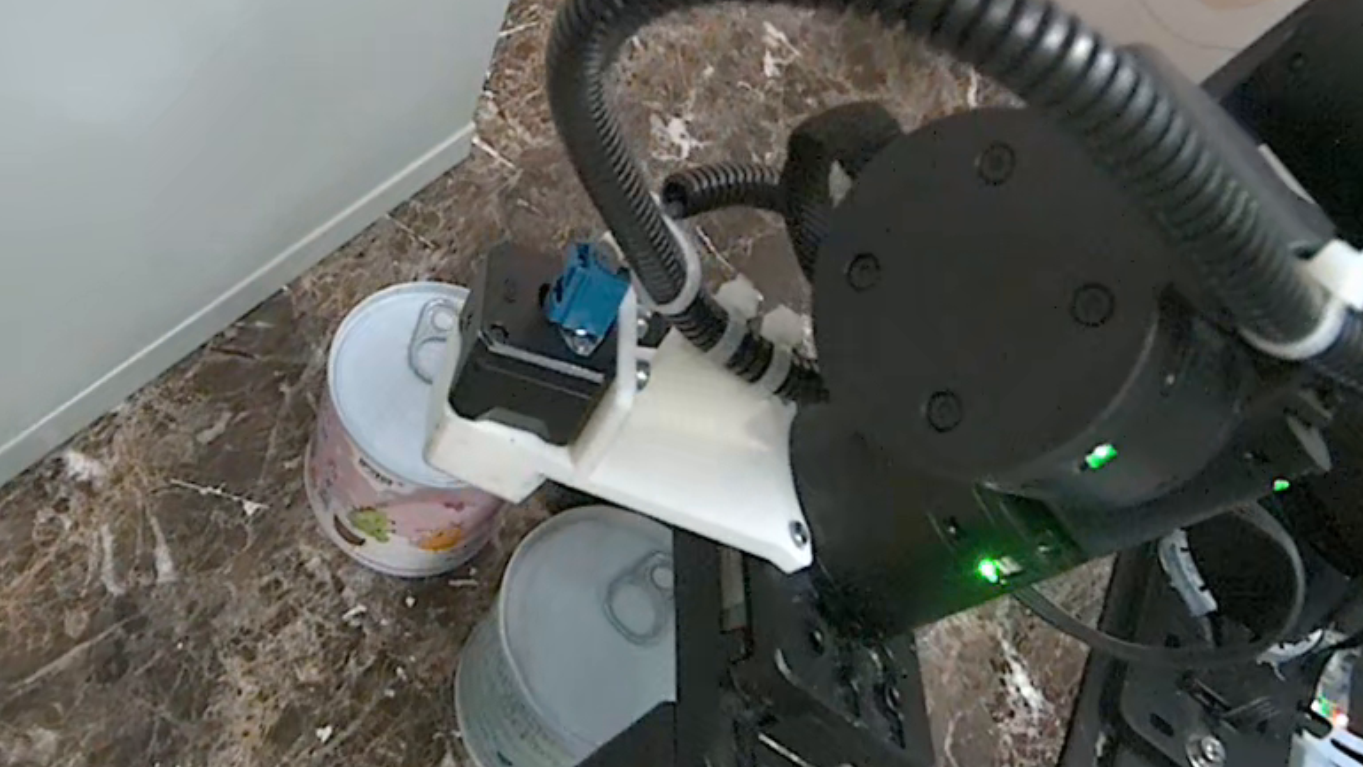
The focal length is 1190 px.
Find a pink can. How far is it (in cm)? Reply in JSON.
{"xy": [397, 512], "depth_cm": 38.6}
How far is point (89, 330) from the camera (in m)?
0.38
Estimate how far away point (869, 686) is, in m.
0.28
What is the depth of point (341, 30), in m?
0.39
